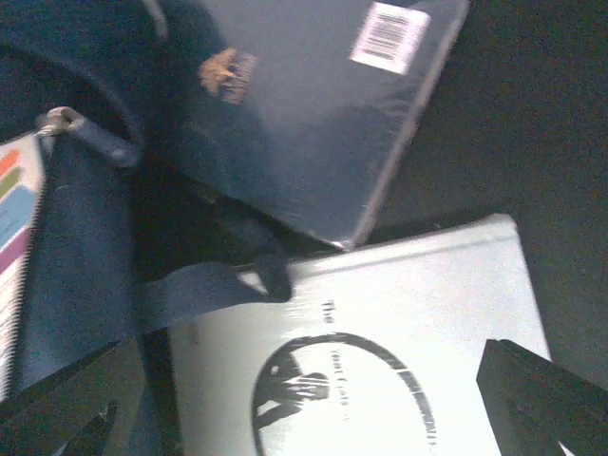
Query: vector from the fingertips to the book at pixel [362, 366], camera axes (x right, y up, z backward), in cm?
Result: 3.1, -4.1, -10.5
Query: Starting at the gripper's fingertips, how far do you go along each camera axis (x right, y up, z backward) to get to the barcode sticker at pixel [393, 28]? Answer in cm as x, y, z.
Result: 4.9, 14.5, -11.0
